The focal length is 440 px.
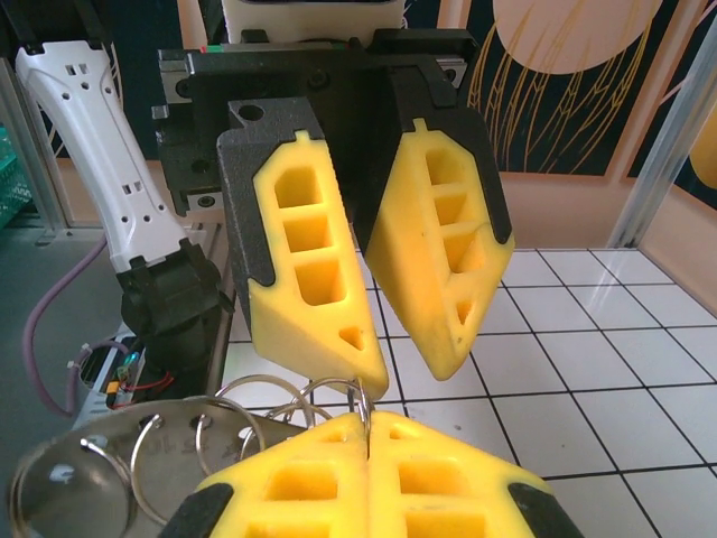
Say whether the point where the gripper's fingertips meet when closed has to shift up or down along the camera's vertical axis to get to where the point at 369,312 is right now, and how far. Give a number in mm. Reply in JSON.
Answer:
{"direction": "up", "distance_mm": 25}

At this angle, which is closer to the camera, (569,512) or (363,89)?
(363,89)

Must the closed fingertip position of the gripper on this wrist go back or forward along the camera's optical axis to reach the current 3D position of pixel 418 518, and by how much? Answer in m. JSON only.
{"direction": "back", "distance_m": 0.036}

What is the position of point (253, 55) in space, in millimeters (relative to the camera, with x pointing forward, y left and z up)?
(117, 28, 58)

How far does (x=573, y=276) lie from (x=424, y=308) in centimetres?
67.9

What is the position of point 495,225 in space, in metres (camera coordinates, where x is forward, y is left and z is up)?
(0.118, -0.037, 0.013)

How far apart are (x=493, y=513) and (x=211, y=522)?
3.6 cm

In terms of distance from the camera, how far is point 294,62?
11.8 cm

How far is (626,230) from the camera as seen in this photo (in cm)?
84.6

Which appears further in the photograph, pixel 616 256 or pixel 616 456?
pixel 616 256

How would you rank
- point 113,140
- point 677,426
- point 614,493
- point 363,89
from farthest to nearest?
point 677,426 → point 614,493 → point 113,140 → point 363,89

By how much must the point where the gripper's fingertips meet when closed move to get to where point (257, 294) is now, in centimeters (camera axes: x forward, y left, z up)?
(0.4, 2.4, 3.0)

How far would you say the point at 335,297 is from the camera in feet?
0.358

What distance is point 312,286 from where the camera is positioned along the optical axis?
0.107m

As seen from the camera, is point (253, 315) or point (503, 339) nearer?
point (253, 315)

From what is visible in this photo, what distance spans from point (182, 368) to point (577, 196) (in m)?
0.721

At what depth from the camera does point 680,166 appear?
0.756 metres

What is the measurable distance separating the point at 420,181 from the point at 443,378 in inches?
2.04

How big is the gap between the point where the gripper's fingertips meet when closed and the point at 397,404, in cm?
40.8

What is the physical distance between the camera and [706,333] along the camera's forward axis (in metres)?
0.622

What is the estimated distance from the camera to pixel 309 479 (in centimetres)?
7.2

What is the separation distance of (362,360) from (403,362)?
447 millimetres

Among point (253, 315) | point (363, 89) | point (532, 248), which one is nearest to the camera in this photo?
point (253, 315)

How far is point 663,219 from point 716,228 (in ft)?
0.338

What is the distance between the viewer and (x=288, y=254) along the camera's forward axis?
100mm

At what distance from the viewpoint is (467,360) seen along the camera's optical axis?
0.544 m

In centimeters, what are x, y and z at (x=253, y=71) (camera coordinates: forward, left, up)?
(11.5, 2.7, 5.3)
